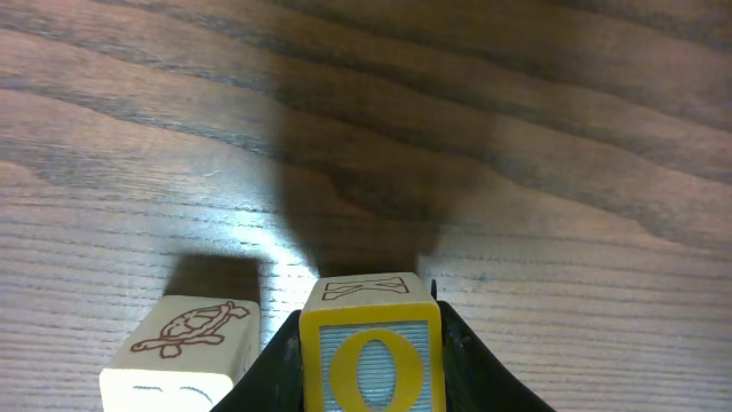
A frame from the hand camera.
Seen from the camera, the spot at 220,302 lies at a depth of 0.111 m.
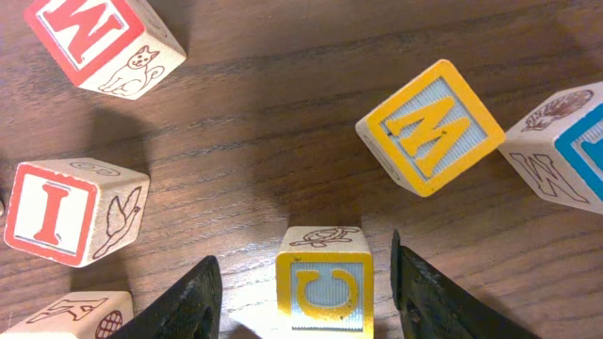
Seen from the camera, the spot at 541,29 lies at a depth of 0.112 m.
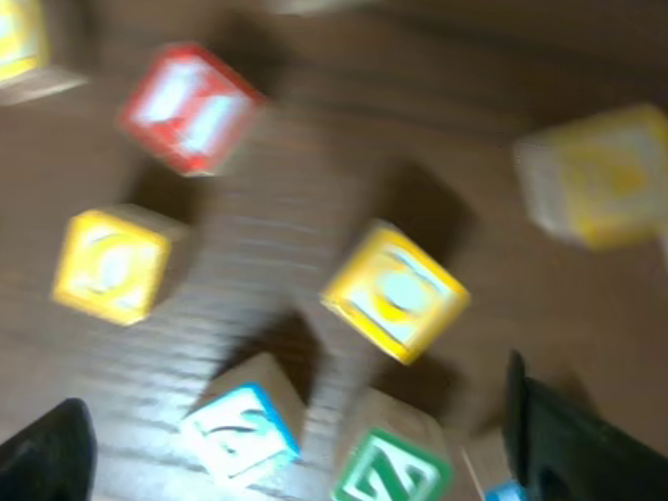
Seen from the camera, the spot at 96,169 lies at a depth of 0.184 m.
